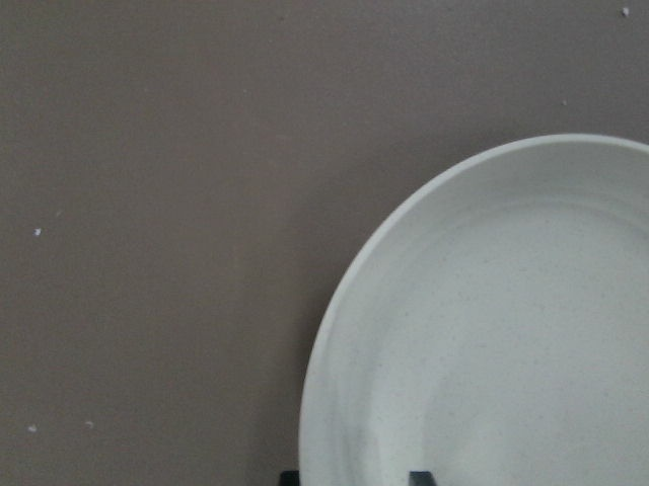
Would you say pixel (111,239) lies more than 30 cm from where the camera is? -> no
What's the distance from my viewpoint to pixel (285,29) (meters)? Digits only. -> 0.180
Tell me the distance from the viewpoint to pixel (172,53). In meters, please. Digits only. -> 0.173
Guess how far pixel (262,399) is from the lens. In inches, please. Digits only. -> 6.6
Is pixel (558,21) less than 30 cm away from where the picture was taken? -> yes
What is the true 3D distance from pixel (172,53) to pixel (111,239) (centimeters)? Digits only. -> 7.2
